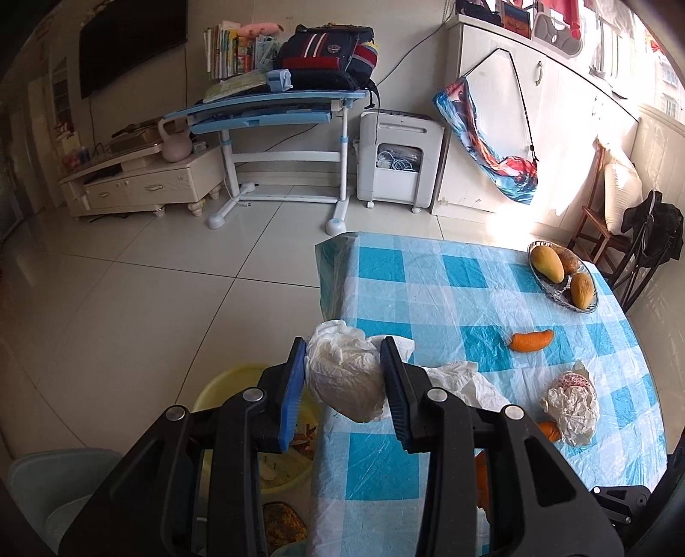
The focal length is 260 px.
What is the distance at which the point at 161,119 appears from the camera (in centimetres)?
86.1

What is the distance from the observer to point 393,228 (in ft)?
3.79

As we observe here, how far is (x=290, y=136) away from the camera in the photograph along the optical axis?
1.24 metres

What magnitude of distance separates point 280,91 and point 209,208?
816 mm

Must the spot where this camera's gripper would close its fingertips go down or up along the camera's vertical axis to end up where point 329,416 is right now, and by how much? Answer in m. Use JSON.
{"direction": "down", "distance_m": 0.075}

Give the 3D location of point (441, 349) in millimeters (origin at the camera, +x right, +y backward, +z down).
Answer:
(98, -239, 69)

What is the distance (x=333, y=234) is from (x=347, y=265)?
0.79 m

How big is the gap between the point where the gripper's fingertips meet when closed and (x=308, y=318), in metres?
0.68

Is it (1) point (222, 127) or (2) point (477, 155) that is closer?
(1) point (222, 127)

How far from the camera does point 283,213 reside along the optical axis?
4.032 ft

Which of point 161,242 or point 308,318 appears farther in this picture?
point 161,242

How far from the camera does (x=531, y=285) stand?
0.30 m

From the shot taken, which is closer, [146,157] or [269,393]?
[269,393]

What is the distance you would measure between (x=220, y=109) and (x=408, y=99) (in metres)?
0.87

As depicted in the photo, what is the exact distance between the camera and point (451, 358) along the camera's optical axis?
0.23 m

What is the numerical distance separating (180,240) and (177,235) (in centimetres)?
6.2

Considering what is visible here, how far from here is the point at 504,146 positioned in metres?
0.90

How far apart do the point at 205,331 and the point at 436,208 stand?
114.2 centimetres

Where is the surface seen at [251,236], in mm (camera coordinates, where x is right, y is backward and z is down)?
(-386, -1093, -181)

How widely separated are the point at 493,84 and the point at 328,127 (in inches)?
32.61

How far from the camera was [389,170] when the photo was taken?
43.46 inches

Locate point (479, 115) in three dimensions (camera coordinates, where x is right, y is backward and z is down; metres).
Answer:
(0.575, -0.836, -0.679)

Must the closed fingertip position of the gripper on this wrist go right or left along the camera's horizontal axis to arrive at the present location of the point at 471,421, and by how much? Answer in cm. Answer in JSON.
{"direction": "right", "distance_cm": 3.6}

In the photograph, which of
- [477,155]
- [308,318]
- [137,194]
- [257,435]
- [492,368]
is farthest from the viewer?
[137,194]

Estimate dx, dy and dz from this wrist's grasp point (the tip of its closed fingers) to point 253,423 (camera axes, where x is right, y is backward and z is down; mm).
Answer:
(-26, 63, 8)

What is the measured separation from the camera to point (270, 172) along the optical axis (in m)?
1.43

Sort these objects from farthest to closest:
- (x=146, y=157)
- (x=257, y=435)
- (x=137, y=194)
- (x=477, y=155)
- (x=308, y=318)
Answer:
(x=137, y=194)
(x=146, y=157)
(x=477, y=155)
(x=308, y=318)
(x=257, y=435)
